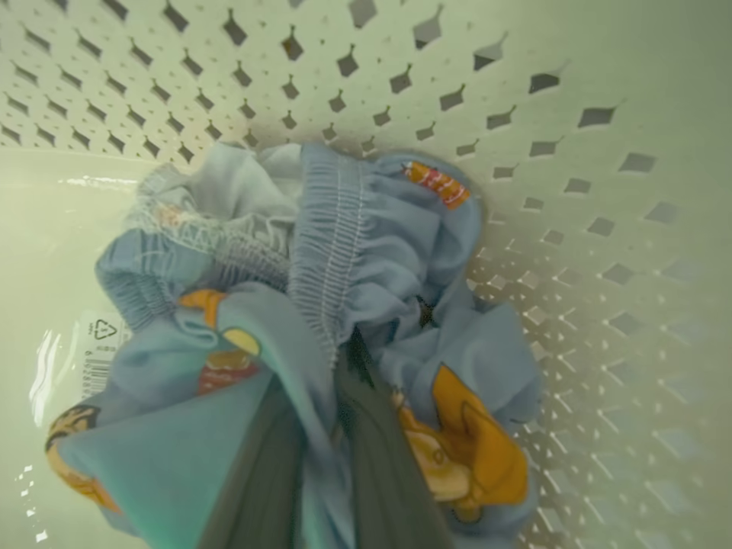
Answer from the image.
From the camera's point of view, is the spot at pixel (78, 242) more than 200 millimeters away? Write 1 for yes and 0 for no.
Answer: 0
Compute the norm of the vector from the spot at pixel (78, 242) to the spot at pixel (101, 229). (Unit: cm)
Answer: approx. 1.1 centimeters
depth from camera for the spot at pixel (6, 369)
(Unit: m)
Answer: approx. 0.137 meters
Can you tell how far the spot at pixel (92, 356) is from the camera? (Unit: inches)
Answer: approx. 5.6 inches
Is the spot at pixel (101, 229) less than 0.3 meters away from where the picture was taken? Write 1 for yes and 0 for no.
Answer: 1
